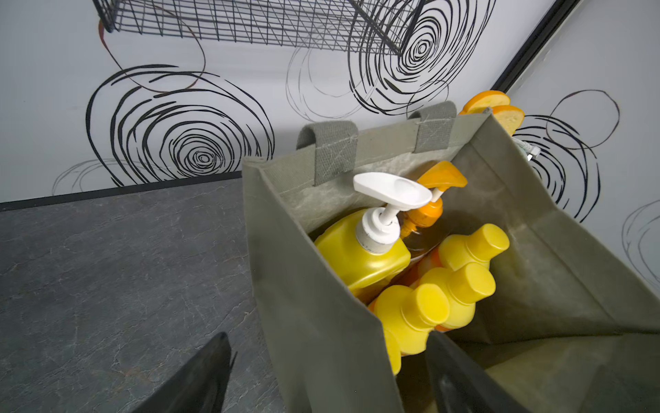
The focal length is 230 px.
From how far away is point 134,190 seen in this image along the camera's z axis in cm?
44.5

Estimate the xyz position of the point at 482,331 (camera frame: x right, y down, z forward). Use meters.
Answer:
(0.178, 0.132, 0.266)

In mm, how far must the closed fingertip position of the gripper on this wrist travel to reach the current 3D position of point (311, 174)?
102

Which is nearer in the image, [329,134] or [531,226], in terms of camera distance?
[329,134]

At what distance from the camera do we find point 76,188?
425 mm

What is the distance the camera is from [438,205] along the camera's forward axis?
0.809 feet

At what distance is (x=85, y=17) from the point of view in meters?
0.29

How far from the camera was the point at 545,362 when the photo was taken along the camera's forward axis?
0.18 metres

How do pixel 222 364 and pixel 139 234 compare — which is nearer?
pixel 222 364

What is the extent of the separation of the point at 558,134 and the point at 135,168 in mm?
940

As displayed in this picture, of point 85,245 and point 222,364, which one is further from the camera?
point 85,245

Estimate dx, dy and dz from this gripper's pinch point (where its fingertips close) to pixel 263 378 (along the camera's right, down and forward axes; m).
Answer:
(-0.089, 0.170, 0.225)

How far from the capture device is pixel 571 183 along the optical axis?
1.803 ft

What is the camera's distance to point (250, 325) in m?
0.35

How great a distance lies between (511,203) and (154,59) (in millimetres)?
494

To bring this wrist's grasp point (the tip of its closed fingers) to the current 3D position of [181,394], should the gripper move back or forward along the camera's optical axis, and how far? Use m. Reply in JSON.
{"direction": "back", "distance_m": 0.031}

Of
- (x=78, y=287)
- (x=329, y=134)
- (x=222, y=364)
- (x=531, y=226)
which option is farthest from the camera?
(x=78, y=287)

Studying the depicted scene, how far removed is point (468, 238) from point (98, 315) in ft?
1.59

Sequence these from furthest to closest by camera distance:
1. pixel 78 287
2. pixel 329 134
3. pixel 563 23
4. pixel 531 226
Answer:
pixel 563 23 → pixel 78 287 → pixel 531 226 → pixel 329 134

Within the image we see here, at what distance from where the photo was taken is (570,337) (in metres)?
0.19

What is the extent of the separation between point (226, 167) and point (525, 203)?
0.52 m

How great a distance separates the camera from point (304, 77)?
1.451 ft

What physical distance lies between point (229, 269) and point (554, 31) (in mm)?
842

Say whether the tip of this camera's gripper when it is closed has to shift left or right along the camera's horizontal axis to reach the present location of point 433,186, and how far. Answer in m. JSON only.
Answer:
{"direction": "right", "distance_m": 0.096}

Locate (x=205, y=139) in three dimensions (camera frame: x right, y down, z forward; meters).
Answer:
(-0.246, -0.130, 0.463)

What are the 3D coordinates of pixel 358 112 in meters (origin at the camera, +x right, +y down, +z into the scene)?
(0.074, -0.214, 0.551)

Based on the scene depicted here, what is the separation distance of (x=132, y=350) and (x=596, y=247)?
0.50 metres
